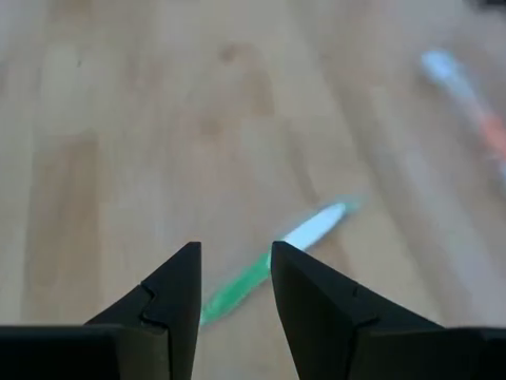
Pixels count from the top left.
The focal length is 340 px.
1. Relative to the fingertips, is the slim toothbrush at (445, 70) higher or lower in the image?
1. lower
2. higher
2
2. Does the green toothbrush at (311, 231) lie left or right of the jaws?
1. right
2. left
1
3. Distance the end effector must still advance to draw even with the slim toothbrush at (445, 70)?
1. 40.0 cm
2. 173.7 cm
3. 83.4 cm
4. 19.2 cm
4
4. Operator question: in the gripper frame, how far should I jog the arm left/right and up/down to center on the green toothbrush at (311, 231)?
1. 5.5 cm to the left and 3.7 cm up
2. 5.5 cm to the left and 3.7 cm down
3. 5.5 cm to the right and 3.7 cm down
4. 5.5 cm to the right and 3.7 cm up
3
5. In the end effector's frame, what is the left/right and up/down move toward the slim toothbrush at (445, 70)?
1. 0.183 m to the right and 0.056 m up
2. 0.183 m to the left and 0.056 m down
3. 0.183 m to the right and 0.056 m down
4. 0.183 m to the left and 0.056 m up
1
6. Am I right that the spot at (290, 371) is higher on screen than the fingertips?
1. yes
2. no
2
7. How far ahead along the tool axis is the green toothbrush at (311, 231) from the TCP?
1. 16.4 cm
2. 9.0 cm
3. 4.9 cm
2
